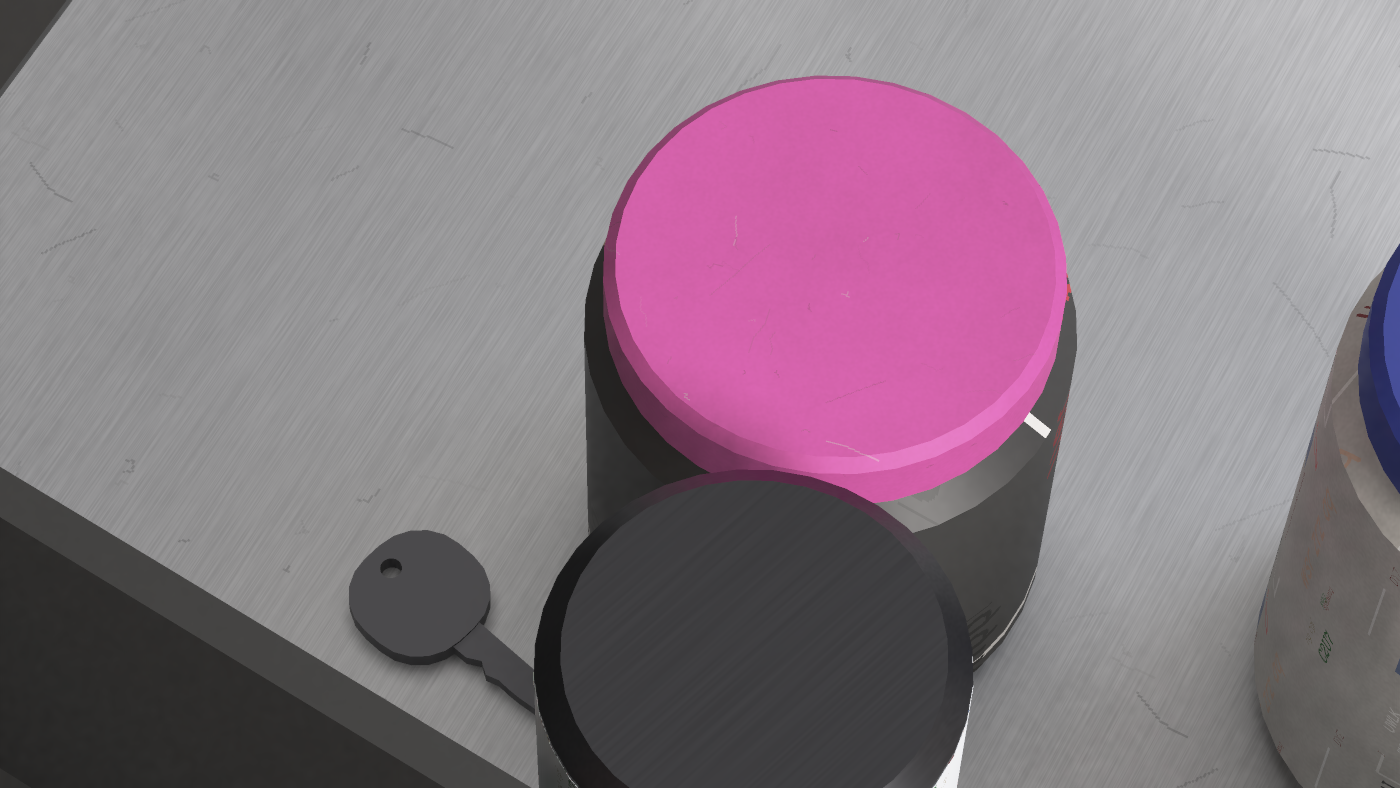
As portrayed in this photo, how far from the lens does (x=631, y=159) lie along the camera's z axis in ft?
2.655

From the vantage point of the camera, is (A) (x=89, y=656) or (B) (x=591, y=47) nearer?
(A) (x=89, y=656)

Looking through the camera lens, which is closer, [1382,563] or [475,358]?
[1382,563]

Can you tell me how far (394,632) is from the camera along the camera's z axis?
2.477 feet

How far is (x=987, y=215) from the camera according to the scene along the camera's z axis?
2.262 ft

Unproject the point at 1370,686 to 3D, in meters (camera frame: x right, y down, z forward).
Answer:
(0.111, 0.049, 0.693)

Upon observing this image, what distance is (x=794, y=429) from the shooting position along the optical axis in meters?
0.669

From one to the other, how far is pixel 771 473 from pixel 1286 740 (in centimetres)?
14.2

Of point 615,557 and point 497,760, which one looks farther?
point 497,760

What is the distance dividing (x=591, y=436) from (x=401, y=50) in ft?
0.444

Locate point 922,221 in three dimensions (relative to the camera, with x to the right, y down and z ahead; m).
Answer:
(0.037, -0.028, 0.689)

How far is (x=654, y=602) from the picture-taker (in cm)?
62.7

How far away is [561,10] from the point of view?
0.826m

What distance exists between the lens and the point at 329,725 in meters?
0.622

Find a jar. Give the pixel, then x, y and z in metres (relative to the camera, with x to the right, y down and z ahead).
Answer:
(841, 322), at (0.023, -0.012, 0.679)

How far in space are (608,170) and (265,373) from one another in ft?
0.258

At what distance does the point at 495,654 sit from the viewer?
29.67 inches

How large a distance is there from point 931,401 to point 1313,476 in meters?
0.066
